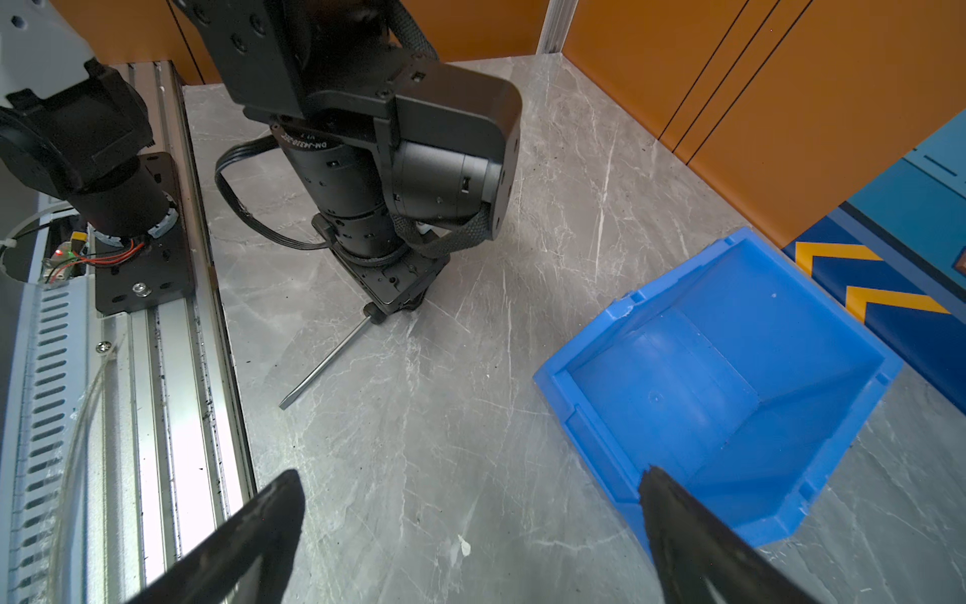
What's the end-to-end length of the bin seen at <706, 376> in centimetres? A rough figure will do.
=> It comes to about 25 centimetres.
